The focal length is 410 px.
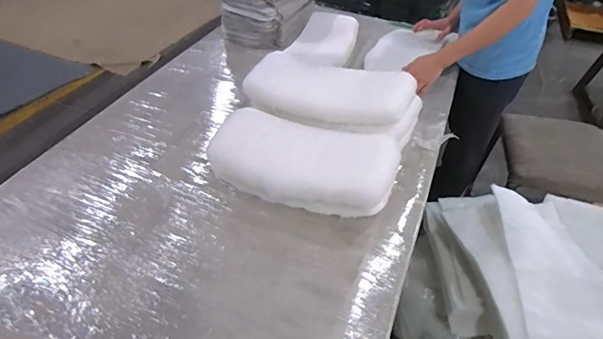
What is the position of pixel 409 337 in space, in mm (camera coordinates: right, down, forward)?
(371, 577, 1399)

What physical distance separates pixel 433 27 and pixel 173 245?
1.225 meters

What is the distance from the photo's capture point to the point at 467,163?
64.76 inches

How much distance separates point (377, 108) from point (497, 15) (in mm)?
521

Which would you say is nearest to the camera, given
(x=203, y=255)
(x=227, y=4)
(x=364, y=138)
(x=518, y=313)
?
(x=203, y=255)

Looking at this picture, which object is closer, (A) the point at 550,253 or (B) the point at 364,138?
(B) the point at 364,138

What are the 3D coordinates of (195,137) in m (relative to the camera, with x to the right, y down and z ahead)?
(-0.320, -0.096, 1.236)

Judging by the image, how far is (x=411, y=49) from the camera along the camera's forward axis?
5.097ft

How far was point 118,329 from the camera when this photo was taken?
0.763 m

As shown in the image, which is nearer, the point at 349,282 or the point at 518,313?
the point at 349,282

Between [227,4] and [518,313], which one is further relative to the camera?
[227,4]

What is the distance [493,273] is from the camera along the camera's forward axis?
1.223 m

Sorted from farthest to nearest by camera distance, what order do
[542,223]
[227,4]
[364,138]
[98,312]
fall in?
[227,4], [542,223], [364,138], [98,312]

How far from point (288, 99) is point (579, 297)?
947mm

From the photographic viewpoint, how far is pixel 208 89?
1.415 metres

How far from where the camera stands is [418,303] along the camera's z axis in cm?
137.6

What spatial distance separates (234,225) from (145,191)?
10.66 inches

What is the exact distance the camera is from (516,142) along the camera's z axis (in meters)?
1.686

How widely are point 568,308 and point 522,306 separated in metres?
0.117

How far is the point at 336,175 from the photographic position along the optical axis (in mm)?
947

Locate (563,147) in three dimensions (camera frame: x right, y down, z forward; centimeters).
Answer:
(106.5, -9.1, 165.7)

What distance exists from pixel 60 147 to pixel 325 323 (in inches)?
35.36

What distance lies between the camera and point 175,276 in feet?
2.814
